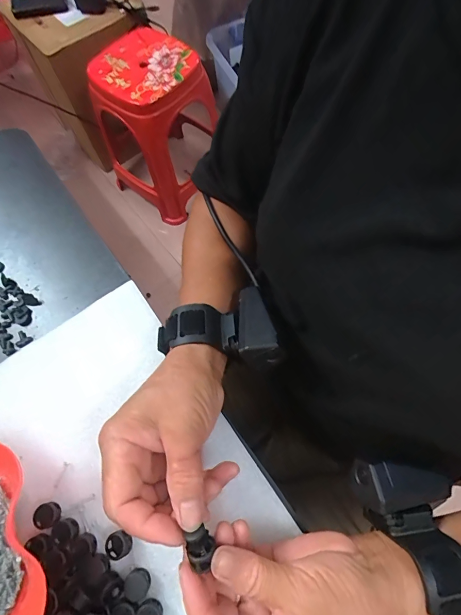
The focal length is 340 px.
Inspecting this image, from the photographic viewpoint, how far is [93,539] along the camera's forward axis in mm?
250

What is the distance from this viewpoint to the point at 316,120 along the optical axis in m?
0.198

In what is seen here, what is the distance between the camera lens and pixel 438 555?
8.15 inches

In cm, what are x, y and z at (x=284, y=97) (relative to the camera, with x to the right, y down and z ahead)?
(3.5, -13.4, 21.8)

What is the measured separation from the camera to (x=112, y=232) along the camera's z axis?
130.1 cm

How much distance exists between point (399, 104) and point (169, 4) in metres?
1.407

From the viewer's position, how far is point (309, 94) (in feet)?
0.665

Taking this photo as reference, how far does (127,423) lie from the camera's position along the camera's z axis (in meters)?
0.212

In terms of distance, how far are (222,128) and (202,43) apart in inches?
48.08

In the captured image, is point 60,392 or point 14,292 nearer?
point 60,392

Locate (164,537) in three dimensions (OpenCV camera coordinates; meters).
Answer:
(-0.037, 0.129, 0.191)

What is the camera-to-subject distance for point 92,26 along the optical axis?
1189 mm

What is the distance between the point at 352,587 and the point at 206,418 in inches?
4.80

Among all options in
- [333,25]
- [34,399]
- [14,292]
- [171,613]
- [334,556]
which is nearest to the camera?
[333,25]

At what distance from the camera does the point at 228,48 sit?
53.86 inches

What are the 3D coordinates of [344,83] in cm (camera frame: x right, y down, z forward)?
(6.0, -11.8, 18.0)

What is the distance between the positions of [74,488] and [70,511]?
0.050ft

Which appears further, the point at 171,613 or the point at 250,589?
the point at 171,613

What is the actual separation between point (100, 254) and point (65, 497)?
219 millimetres

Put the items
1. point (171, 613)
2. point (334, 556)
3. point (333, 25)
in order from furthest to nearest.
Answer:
point (171, 613), point (334, 556), point (333, 25)

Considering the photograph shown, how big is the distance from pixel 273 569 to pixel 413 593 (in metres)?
0.083

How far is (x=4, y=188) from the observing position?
396 mm

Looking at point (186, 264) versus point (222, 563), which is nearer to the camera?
point (222, 563)
